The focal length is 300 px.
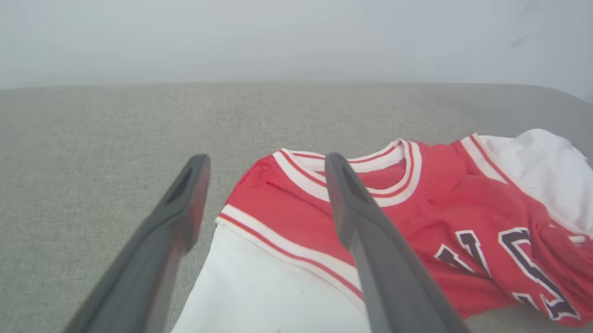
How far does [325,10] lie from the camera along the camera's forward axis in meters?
0.558

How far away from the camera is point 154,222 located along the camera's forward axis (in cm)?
7.4

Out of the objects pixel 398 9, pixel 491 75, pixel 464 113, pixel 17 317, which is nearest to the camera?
pixel 17 317

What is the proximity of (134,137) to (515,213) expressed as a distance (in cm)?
33.7

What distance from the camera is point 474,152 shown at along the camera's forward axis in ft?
1.009

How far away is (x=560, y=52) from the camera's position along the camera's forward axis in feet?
2.532

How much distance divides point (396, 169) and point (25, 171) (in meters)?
0.345

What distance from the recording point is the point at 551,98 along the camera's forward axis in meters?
0.530

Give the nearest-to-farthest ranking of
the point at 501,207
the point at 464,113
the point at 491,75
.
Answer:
the point at 501,207 → the point at 464,113 → the point at 491,75

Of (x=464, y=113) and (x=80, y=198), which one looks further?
(x=464, y=113)

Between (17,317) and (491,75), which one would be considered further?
(491,75)

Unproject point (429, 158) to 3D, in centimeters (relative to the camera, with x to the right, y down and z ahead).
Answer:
(13.5, -0.9, 30.9)

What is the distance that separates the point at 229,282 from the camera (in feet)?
0.672

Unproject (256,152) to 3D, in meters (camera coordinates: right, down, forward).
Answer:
(-0.041, -0.014, 0.300)

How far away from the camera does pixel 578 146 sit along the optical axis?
0.403 meters

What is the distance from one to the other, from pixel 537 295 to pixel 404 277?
0.608 ft

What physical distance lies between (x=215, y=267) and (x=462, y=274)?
0.553 feet

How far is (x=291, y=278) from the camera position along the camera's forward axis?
0.701ft

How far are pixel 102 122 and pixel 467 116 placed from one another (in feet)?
1.520

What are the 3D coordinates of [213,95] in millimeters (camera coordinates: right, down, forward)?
(-113, -97, 389)

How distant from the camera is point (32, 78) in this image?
514mm

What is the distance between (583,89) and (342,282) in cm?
113.4

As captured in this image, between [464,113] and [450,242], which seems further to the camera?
[464,113]
